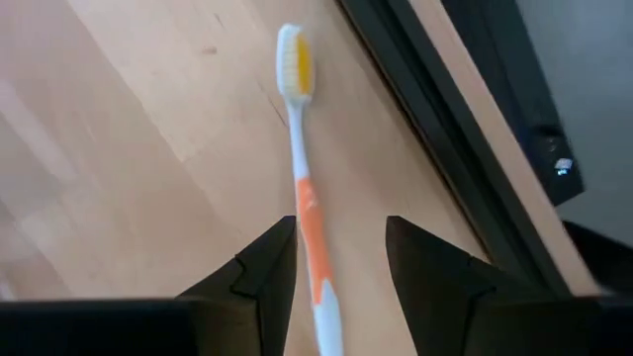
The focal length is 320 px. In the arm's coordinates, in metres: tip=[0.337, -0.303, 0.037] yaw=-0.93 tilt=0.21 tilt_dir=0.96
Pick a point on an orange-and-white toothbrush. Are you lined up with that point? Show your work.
Orange-and-white toothbrush: pixel (304, 193)
Spot straight below the gripper: (344, 201)
Offset right in the picture ≈ -0.019 m
Offset up in the picture ≈ 0.004 m
Picture right, in the arm's axes = (cos(yaw), sin(yaw)) = (cos(-0.93), sin(-0.93)) = (0.598, -0.802)
Picture up, in the arm's axes = (-sin(yaw), cos(yaw)) = (0.802, 0.598)
Move = offset right × picture right + offset up × picture up = -0.019 × (0.598, -0.802) + 0.004 × (0.802, 0.598) = (-0.008, 0.018) m
New position = tip + move = (0.337, -0.303) + (-0.008, 0.018) = (0.329, -0.285) m
Distance to move = √((-0.008)² + 0.018²) = 0.01970 m
Lined up (within 0.02 m)? 0.01970 < 0.02, so yes
